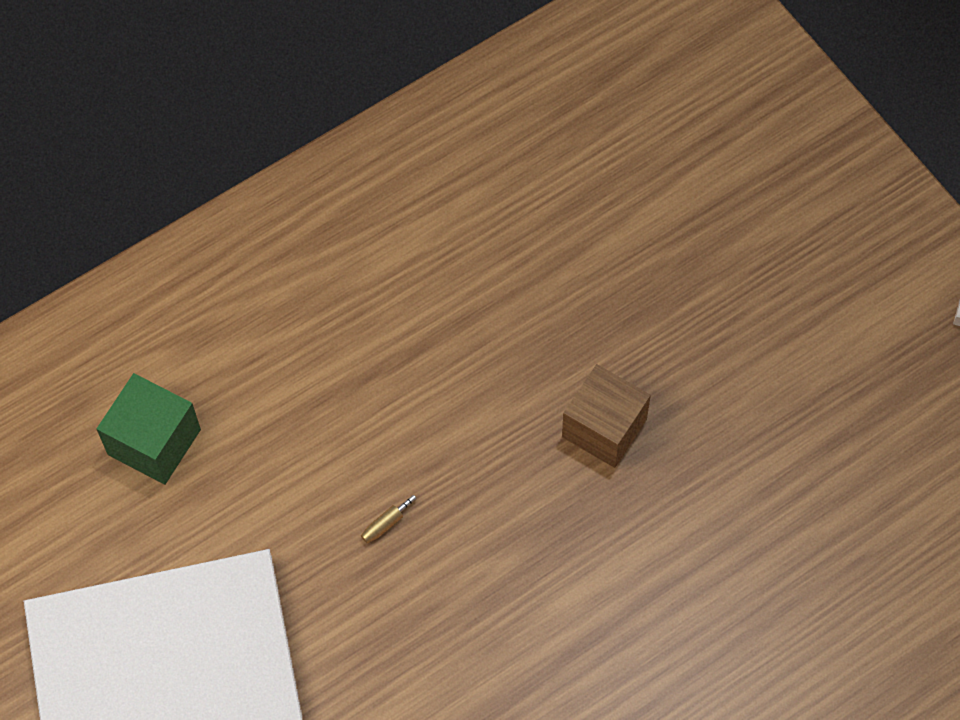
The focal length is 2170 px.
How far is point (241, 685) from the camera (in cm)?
125.6
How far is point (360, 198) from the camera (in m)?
1.412
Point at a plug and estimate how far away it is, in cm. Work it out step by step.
Pixel: (385, 521)
Endpoints: (363, 539), (415, 496)
Span in pixels = sqrt((415 - 363)**2 + (539 - 496)**2) = 67 px
True span ~ 4.2 cm
Distance = focal length * true span / span in pixels = 2170 * 4.2 / 67 = 136.0 cm
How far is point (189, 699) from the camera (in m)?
1.253
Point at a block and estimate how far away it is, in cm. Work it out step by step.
Pixel: (605, 415)
Endpoints: (584, 450), (625, 380)
Span in pixels = sqrt((625 - 584)**2 + (450 - 380)**2) = 81 px
True span ~ 5.1 cm
Distance = focal length * true span / span in pixels = 2170 * 5.1 / 81 = 136.6 cm
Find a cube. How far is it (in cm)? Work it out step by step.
Pixel: (149, 428)
Endpoints: (112, 404), (185, 452)
Span in pixels = sqrt((185 - 112)**2 + (452 - 404)**2) = 87 px
True span ~ 5.5 cm
Distance = focal length * true span / span in pixels = 2170 * 5.5 / 87 = 137.2 cm
